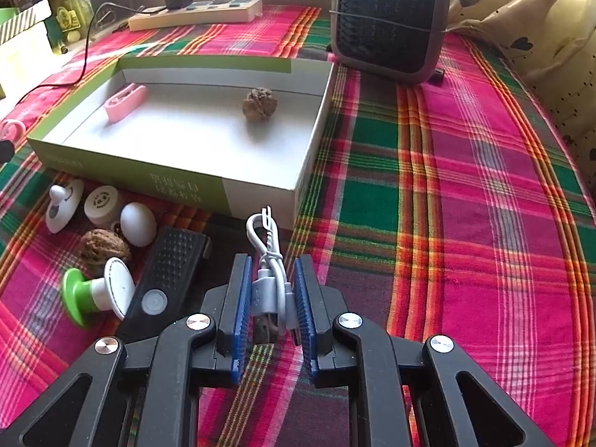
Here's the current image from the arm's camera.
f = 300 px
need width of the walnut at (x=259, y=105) about 27 mm
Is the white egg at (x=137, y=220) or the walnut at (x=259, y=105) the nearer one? the white egg
